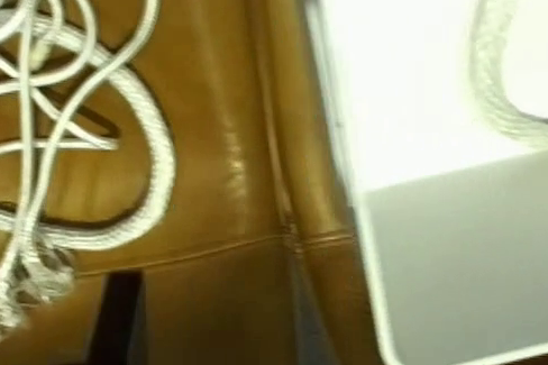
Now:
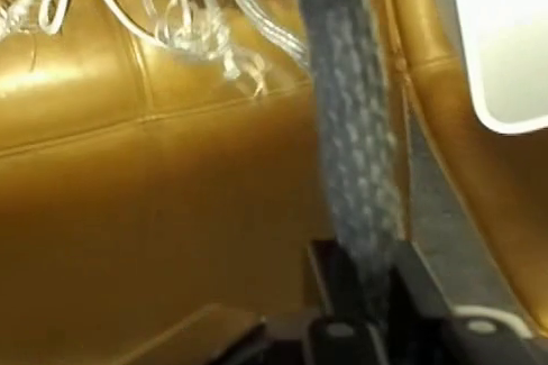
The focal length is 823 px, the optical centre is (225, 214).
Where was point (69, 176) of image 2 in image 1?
out of view
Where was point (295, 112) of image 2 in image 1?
[167, 293]
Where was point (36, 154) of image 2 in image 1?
out of view
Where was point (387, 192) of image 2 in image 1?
moved
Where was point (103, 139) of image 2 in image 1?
out of view
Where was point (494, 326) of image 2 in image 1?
on the gripper
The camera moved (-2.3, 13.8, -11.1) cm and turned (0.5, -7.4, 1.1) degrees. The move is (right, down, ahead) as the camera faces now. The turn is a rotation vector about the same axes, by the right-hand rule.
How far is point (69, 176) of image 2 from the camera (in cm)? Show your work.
In image 1: out of view, so can't triangulate
Depth ≈ 67.6 cm
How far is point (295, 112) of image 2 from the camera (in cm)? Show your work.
In image 1: (167, 293)
Lens distortion: small
Without the rotation = (167, 293) rotated by (-0.5, 7.4, -1.1) degrees = (275, 300)
Shift in y = 300 - 112 = 188 px
Pixels from centre = 300 - 214 = 86 px
Depth = (focal length × move down - pixels from centre × move ahead) / shift = (823 × 13.8 - 86 × (-11.1)) / 188 = (11357.4 - (-954.6)) / 188 = 12312 / 188 = 65.5 cm
